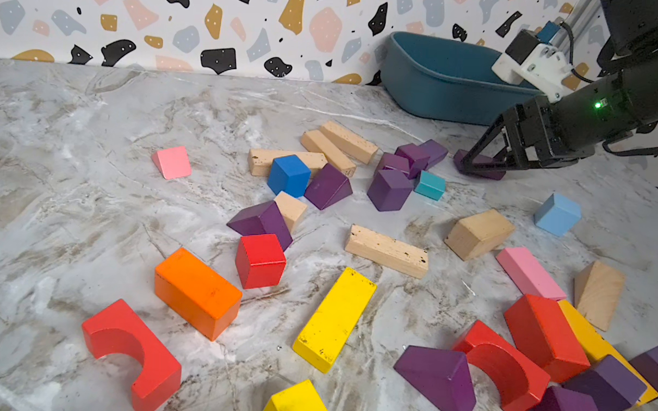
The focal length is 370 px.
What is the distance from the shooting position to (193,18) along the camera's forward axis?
1.718 ft

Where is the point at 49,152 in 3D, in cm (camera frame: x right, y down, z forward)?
(-25.7, -4.8, 29.9)

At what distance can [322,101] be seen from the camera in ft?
1.832

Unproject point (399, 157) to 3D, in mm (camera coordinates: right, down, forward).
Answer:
(72, -46, 444)

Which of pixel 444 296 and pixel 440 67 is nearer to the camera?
pixel 444 296

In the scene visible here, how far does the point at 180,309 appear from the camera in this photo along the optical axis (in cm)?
23.0

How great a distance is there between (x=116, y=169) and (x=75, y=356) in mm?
179

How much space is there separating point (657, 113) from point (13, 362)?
548mm

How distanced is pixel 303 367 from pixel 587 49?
871 millimetres

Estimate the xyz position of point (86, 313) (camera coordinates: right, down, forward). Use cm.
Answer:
(-16.0, 6.6, 20.8)

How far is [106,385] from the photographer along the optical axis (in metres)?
0.183

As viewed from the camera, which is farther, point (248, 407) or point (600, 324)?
point (600, 324)

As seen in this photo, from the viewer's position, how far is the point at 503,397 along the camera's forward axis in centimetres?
28.6

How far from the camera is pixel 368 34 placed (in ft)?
2.217

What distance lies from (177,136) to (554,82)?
417 millimetres

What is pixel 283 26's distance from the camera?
1.954 ft

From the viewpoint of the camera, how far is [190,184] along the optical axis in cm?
33.6

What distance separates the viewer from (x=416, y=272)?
1.142 ft

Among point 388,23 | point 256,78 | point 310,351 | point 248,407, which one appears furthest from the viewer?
point 388,23

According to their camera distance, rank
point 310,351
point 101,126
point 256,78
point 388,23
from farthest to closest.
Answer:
point 388,23 → point 256,78 → point 101,126 → point 310,351

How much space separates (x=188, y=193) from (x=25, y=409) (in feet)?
0.673

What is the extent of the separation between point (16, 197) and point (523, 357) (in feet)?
1.324

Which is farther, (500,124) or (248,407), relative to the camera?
(500,124)
